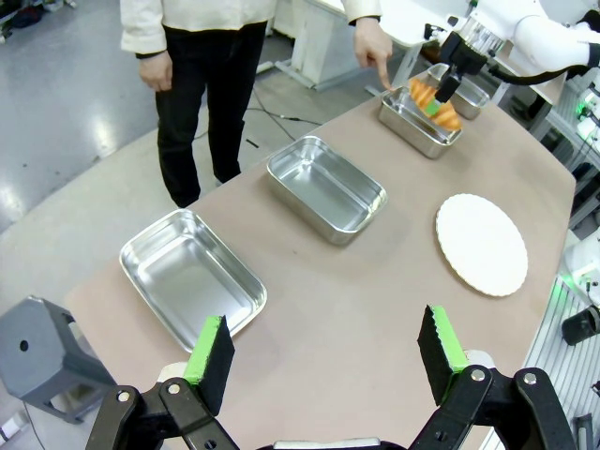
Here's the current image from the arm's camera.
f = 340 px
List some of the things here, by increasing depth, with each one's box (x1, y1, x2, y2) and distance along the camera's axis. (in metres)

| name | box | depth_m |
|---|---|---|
| rectangular metal tray | [120, 209, 266, 352] | 0.468 |
| rectangular metal tray | [267, 137, 387, 245] | 0.593 |
| white round plate | [436, 194, 528, 296] | 0.595 |
| gray plastic stool | [0, 297, 115, 423] | 0.698 |
| rectangular metal tray | [379, 86, 462, 159] | 0.770 |
| rectangular metal tray | [426, 63, 490, 120] | 0.877 |

